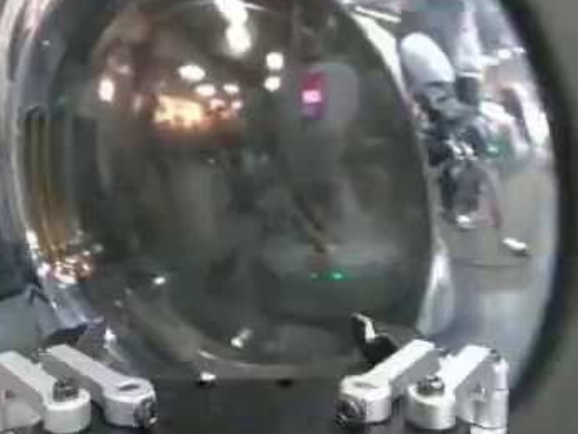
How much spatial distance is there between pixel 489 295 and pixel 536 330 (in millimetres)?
39

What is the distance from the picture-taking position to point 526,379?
43.5 cm

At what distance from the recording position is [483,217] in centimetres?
41.2

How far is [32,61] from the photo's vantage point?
20.51 inches

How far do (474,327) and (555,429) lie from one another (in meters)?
0.095

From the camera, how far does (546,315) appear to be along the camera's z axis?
0.418 meters

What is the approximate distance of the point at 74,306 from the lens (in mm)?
590

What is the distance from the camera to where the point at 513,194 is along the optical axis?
1.308ft

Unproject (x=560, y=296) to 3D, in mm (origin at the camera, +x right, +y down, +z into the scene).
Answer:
(183, 54, 412)

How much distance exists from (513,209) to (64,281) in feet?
1.462

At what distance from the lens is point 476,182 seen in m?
0.405

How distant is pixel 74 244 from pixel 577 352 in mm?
473

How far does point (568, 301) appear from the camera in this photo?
0.412m

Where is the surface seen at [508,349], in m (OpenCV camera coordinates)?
(0.155, 0.094, 0.429)

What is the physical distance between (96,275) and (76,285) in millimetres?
25

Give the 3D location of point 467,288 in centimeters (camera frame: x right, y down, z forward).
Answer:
(12.8, 5.1, 42.9)

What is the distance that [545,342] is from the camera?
1.392 ft
